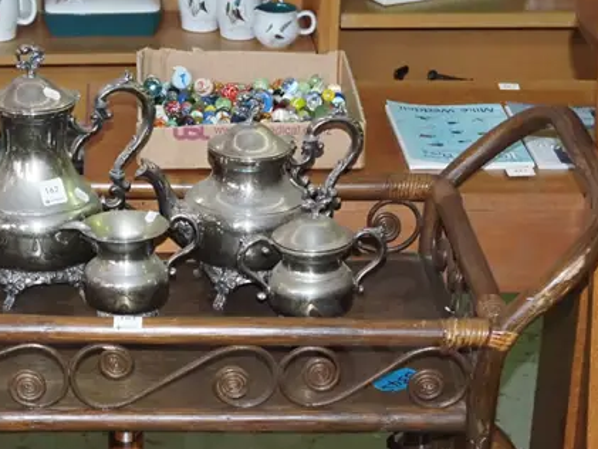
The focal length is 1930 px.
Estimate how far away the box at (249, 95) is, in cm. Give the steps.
Opposite edges: (156, 110), (363, 110)
True span ≈ 28.5 cm
Span in pixels = 363 - 156 = 207 px
Distance from the camera = focal length · true span / span in pixels = 1930 · 28.5 / 207 = 265.7 cm
